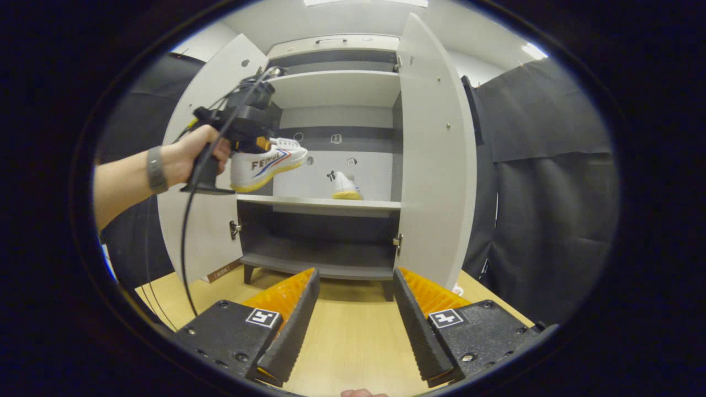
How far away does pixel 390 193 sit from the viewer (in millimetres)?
681

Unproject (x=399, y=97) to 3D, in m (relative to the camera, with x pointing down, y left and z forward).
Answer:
(-0.413, -0.157, 0.496)

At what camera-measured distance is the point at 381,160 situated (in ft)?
2.20

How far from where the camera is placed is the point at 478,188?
85.6cm

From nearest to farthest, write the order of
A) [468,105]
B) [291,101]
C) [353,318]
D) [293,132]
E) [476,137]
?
[468,105], [353,318], [291,101], [293,132], [476,137]

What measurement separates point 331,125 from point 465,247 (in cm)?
69.2

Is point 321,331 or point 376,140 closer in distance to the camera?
point 321,331

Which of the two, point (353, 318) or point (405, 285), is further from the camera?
point (353, 318)

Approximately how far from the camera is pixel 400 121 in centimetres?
48.8

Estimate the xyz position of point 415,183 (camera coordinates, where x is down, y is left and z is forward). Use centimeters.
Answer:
(-4.2, -11.9, 33.0)

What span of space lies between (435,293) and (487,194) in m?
1.07

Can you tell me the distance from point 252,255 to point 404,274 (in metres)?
0.48

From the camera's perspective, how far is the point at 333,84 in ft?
1.56

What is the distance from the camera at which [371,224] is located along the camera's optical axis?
26.48 inches

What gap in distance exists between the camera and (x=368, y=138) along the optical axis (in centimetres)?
66.3

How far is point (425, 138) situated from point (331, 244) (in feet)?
1.62

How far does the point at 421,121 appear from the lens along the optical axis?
0.28 metres

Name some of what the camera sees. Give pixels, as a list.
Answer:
- desk [348,342]
